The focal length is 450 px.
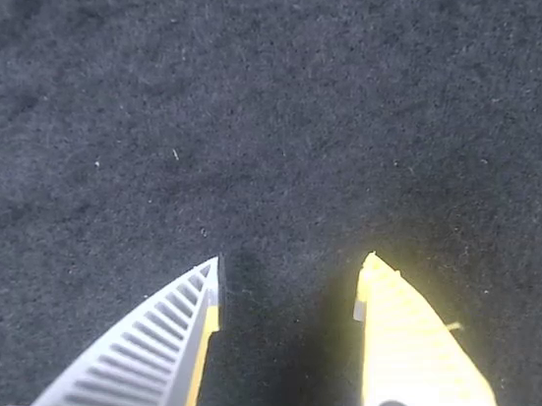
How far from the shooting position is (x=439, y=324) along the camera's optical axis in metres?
0.097

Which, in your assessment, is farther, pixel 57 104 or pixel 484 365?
pixel 484 365

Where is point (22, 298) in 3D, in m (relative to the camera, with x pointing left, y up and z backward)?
(0.071, -0.027, -0.128)

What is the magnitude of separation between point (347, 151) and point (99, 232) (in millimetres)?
77

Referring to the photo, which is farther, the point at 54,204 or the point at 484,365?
the point at 484,365

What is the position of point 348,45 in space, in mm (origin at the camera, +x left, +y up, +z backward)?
(-23, 47, -134)

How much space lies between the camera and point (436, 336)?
93 millimetres

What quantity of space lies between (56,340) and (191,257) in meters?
0.045

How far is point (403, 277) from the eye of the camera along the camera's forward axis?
0.144m

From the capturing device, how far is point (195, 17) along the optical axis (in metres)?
0.127

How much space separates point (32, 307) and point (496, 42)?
16.1 centimetres

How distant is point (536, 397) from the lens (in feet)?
0.515

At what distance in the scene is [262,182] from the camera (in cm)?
13.4

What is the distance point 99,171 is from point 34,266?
1.29 inches

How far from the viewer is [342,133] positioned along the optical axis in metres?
0.137

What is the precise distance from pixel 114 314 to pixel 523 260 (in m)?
0.133

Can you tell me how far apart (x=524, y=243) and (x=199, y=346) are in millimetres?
116

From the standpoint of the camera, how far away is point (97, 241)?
12.9cm

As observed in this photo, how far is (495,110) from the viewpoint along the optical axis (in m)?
0.144

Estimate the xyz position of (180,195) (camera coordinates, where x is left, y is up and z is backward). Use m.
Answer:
(0.027, 0.002, -0.131)
